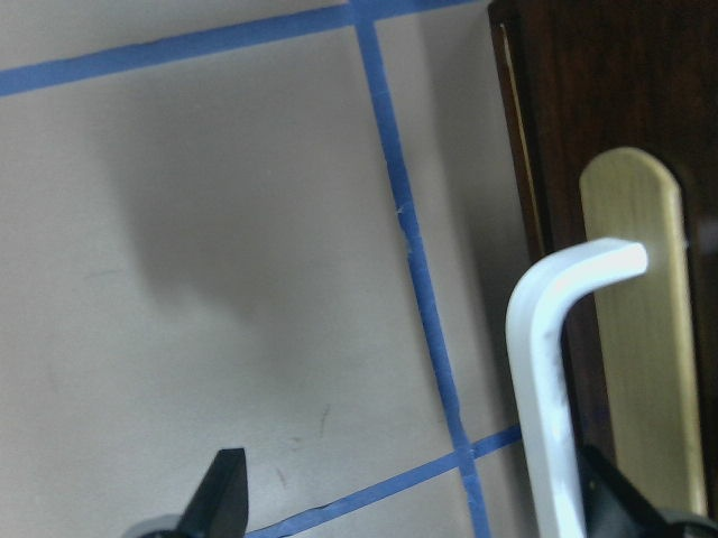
1. what depth is pixel (701, 267) at
I need it in inches. Roughly is fine. Don't use digits.
six inches
2. Please tell me the depth of pixel (246, 252) as seen from the camera. I need it in inches. Roughly is fine. Don't use digits.
ten inches
3. Give the depth of pixel (182, 74) relative to the camera. I need it in inches. Roughly is fine. Don't use digits.
nine inches
4. I want to know how far pixel (573, 112) is from the camera. I need it in inches. Roughly is fine. Don't use digits.
eight inches
5. Let me check the distance from pixel (426, 85) to pixel (573, 112). I need it in inches. Roughly is fine. Don't use digits.
three inches
6. Pixel (476, 305) — depth (inches)? Roughly is fine. Don't use digits.
eleven inches
